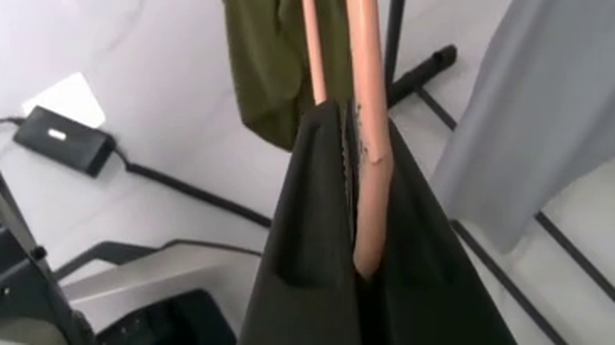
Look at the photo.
[request] What distance is point (255, 201) from the camera at, in inches? Tell me briefly.
[reply] 46.0 inches.
[request] From where this photo was taken, how far away is point (29, 64), in inches? Tell me briefly.
[reply] About 51.6 inches from the camera.
[request] From the camera's point of view, which is nearer: point (565, 73) or point (150, 115)? Tell me briefly.
[reply] Point (565, 73), by the look of it.
